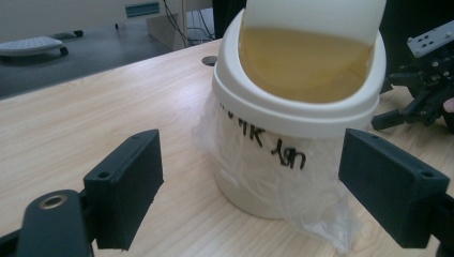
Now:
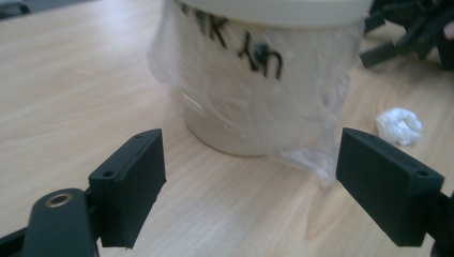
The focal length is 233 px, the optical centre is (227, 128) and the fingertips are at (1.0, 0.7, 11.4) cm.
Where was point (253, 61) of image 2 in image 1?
[282, 158]
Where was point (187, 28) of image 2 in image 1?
[231, 127]
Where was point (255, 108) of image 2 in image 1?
[282, 190]
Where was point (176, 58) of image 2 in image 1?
[218, 142]
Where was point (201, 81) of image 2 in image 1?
[239, 165]
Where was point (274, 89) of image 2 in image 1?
[298, 176]
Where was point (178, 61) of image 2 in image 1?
[219, 145]
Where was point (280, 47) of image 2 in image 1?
[304, 149]
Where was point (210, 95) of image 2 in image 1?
[245, 176]
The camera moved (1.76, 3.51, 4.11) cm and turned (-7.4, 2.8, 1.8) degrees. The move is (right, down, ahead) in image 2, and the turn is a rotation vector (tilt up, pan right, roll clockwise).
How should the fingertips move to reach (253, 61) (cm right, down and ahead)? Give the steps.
In image 1: (282, 158)
Lens distortion: small
With the camera's turn undone = (282, 158) rotated by (7.4, -2.8, -1.8) degrees = (270, 126)
Disparity in y = 126 − 61 = 65 px
Pixels from centre = 126 − 128 = -2 px
Depth = (focal length × move down − pixels from centre × move ahead) ÷ disparity = (233 × 3.51 − (-2) × 4.11) ÷ 65 = (817.83 − (-8.22)) ÷ 65 = 826.05 ÷ 65 = 12.7 cm
Right of the camera = (x − centre x) × depth ÷ focal length = (253 − 227) × 12.7 ÷ 233 = 1.4 cm
Down from the camera = (y − centre y) × depth ÷ focal length = (61 − 128) × 12.7 ÷ 233 = -3.7 cm
From the fingertips = (right, down, depth) − fingertips = (1.4, -3.7, 12.7) − (1.0, 0.7, 11.4) = (0.4, -4.4, 1.3) cm
Would the fingertips close on that exact spot? no
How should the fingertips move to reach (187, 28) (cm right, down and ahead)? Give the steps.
In image 1: (231, 127)
Lens distortion: small
With the camera's turn undone = (231, 127) rotated by (7.4, -2.8, -1.8) degrees = (219, 97)
Disparity in y = 97 − 28 = 69 px
Pixels from centre = 97 − 128 = -31 px
Depth = (focal length × move down − pixels from centre × move ahead) ÷ disparity = (233 × 3.51 − (-31) × 4.11) ÷ 69 = (817.83 − (-127.41)) ÷ 69 = 945.24 ÷ 69 = 13.7 cm
Right of the camera = (x − centre x) × depth ÷ focal length = (187 − 227) × 13.7 ÷ 233 = -2.4 cm
Down from the camera = (y − centre y) × depth ÷ focal length = (28 − 128) × 13.7 ÷ 233 = -5.9 cm
From the fingertips = (right, down, depth) − fingertips = (-2.4, -5.9, 13.7) − (1.0, 0.7, 11.4) = (-3.4, -6.6, 2.3) cm
Would the fingertips close on that exact spot? no
